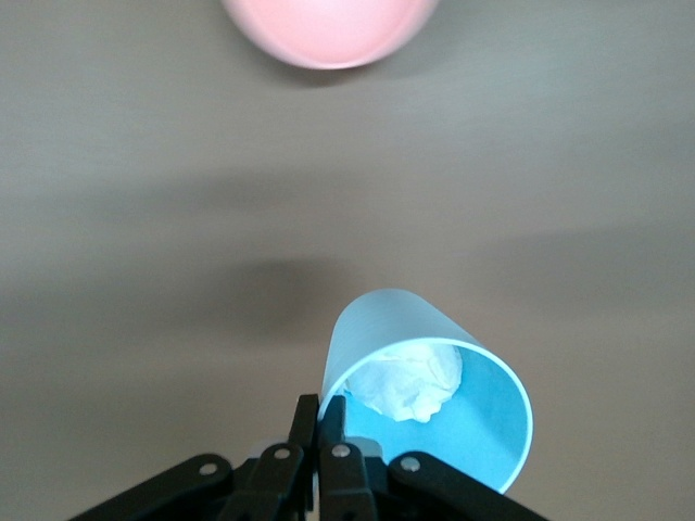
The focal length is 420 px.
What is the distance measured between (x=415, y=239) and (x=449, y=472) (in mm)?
263

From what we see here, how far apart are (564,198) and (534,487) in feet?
0.984

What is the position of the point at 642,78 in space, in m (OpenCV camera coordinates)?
(0.223, -0.140, 0.317)

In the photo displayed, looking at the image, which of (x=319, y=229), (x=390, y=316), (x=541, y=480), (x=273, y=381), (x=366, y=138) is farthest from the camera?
(x=541, y=480)

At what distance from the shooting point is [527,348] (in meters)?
0.384

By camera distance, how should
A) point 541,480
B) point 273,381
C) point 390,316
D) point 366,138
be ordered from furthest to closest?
point 541,480 → point 273,381 → point 366,138 → point 390,316

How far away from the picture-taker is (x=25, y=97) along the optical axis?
0.325 m

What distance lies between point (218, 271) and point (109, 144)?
13.4 centimetres

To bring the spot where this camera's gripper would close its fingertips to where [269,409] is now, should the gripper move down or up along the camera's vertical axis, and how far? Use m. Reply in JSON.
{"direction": "down", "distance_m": 0.084}

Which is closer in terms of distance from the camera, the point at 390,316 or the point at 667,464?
the point at 390,316

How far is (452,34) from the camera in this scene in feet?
1.018

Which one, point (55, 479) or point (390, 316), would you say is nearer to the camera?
point (390, 316)

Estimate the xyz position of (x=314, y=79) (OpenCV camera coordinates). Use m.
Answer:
(-0.027, -0.139, 0.320)

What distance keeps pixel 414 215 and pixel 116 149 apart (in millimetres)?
248

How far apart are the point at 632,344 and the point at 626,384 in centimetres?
4.3

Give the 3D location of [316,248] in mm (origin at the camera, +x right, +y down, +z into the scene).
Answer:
(-28, -12, 359)

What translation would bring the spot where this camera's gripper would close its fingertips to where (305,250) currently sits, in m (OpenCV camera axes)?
(-0.027, -0.070, 0.196)

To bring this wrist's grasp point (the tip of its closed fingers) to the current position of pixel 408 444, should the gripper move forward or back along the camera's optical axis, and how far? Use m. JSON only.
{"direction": "forward", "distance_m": 0.027}

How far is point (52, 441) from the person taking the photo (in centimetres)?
42.0

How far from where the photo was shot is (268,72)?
31.8cm

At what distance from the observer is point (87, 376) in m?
0.398

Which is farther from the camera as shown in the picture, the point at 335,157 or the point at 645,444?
the point at 645,444

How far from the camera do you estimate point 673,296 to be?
36.7 cm

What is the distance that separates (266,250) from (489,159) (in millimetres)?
198

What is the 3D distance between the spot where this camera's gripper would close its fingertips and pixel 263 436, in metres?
0.286

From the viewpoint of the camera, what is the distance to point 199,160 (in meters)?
0.339

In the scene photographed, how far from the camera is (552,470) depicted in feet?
1.391
